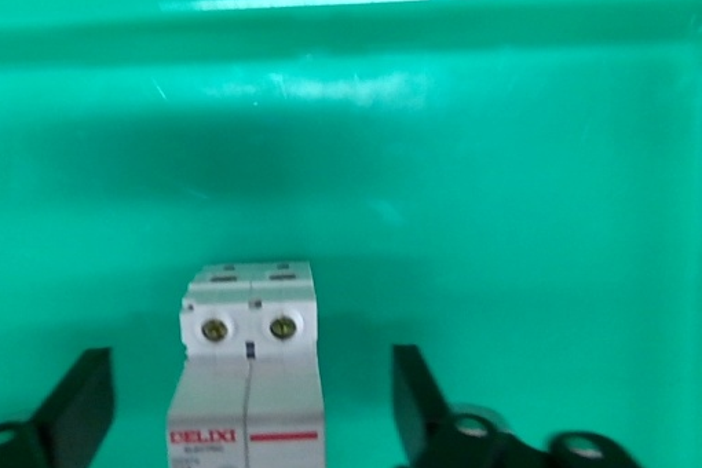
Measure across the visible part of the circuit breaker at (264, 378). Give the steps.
True size: about 3.5 cm
Opposite edges: (178, 382), (320, 377)
Size in pixels = sqrt((320 - 178)^2 + (382 - 377)^2) = 142 px
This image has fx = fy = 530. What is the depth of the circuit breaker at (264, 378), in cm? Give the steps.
Distance = focal length * true size / size in pixels = 530 * 3.5 / 142 = 13.1 cm
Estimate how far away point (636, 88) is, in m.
0.17
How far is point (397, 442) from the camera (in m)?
0.19
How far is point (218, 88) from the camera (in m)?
0.17
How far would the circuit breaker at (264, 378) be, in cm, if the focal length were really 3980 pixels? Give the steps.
Distance = focal length * true size / size in pixels = 3980 * 3.5 / 142 = 98.1 cm
